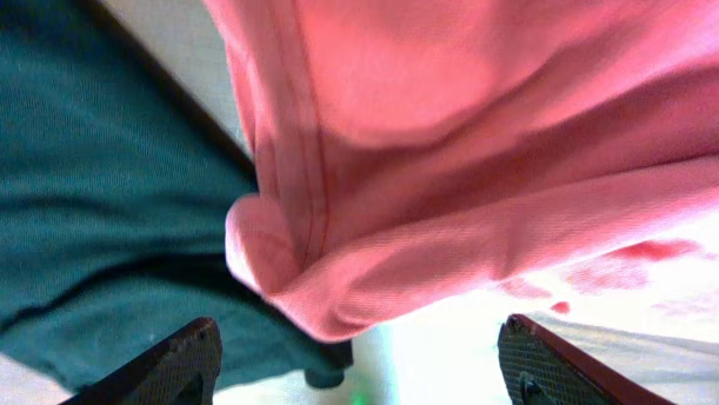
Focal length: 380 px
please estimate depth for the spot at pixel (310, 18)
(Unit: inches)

4.9 inches

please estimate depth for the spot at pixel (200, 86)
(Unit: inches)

5.5 inches

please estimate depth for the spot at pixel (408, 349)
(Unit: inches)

8.9 inches

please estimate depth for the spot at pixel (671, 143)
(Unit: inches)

5.1 inches

